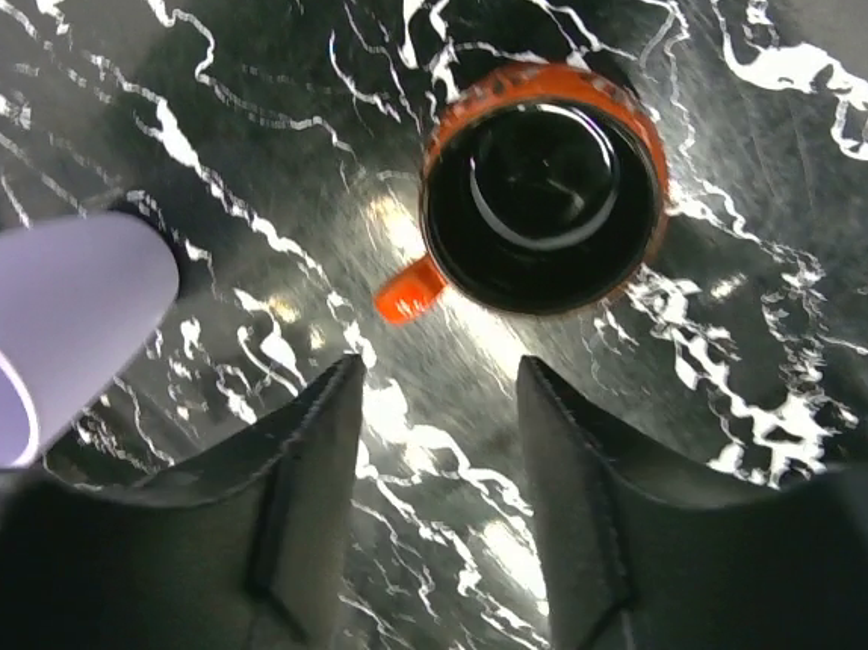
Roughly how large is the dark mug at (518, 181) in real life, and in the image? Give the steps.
Actual size ≈ 7.9 cm
Opposite edges: (512, 64), (525, 313)
Size in pixels = √((525 − 512)² + (313 − 64)²) = 249 px
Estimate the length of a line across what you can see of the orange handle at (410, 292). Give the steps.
Actual size ≈ 1.5 cm
Opposite edges: (397, 275), (424, 310)
Size in pixels = √((424 − 397)² + (310 − 275)²) = 44 px
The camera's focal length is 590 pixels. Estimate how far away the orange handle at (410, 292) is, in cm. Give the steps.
Distance = focal length × actual size ÷ size in pixels = 590 × 1.5 ÷ 44 = 20.1 cm
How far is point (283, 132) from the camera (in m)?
0.24
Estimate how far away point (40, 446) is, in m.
0.20
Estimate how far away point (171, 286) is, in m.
0.28
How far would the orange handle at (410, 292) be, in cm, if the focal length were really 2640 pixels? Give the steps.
Distance = focal length × actual size ÷ size in pixels = 2640 × 1.5 ÷ 44 = 90.0 cm
